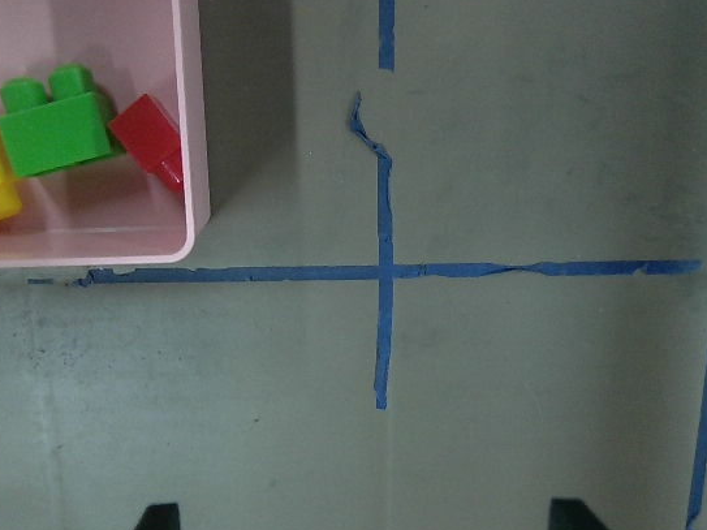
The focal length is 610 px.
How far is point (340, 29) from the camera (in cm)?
39.1
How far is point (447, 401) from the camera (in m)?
0.44
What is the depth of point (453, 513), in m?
0.46
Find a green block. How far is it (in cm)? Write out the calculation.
Location: (63, 133)
Endpoints: (0, 133), (110, 105)
Size in pixels = √((110 − 0)² + (133 − 105)²) = 114 px
Actual size ≈ 6.8 cm
Distance from the camera = focal length × actual size / size in pixels = 610 × 6.8 / 114 = 36.4 cm
